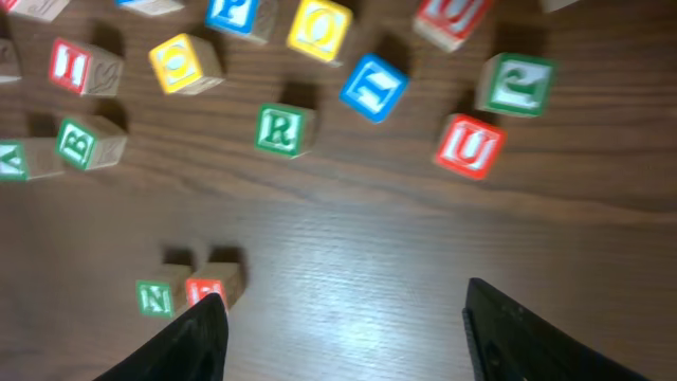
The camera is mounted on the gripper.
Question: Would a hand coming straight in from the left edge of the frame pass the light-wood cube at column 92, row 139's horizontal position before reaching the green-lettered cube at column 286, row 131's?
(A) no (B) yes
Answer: (B)

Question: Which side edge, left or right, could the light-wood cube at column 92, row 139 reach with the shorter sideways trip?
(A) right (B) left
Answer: (B)

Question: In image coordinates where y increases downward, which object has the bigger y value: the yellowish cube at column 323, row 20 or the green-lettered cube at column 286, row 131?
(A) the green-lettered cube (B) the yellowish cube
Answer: (A)

